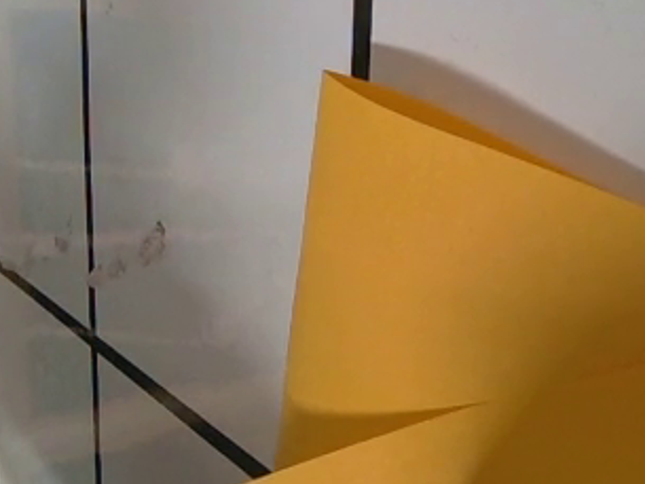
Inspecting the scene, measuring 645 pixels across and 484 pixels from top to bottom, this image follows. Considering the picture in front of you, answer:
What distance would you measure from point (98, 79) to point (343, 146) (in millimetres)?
95

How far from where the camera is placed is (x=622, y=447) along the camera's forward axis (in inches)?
2.91

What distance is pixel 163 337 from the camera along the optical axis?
0.168 metres

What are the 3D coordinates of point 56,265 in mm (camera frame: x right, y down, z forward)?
(-66, 6, 220)

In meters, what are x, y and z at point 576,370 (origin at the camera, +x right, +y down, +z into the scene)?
(0.025, 0.013, 0.079)

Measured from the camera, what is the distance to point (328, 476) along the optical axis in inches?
4.52

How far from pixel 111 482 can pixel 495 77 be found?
153mm

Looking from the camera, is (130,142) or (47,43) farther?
(47,43)

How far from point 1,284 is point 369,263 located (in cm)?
19.5

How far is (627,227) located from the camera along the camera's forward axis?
73 mm

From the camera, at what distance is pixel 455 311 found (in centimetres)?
9.1

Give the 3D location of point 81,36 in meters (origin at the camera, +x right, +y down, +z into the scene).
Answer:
(-0.051, -0.044, 0.190)

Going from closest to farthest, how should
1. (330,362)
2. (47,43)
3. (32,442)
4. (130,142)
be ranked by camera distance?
(330,362), (130,142), (47,43), (32,442)

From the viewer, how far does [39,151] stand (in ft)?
0.729

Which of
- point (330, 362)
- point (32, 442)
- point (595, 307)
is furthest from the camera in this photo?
point (32, 442)

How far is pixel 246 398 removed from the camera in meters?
0.142

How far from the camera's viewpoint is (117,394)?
0.631 feet

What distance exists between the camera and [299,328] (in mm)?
118

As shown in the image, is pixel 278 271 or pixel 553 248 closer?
pixel 553 248

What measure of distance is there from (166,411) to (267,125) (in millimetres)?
70

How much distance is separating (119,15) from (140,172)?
3.1 cm

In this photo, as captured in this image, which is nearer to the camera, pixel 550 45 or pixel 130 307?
pixel 550 45
